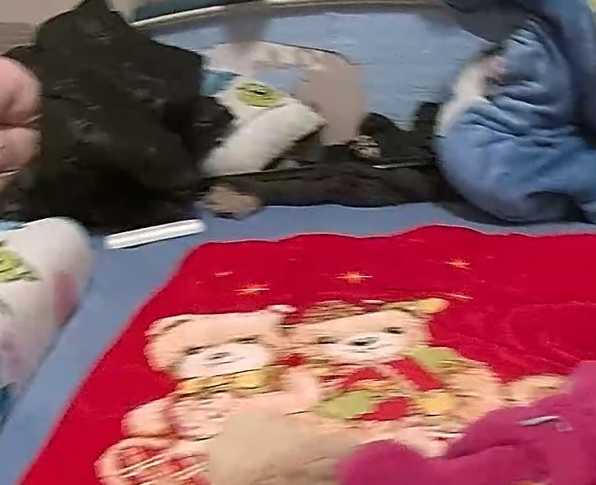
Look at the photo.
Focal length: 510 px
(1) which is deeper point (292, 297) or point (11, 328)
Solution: It's point (292, 297).
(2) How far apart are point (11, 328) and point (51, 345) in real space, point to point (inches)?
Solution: Roughly 3.3in in a straight line.
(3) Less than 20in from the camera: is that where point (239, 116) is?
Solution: No
